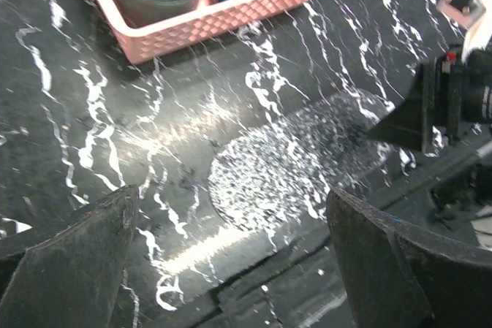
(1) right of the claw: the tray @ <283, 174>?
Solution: Yes
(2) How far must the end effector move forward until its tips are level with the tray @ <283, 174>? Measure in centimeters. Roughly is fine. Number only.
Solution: 15
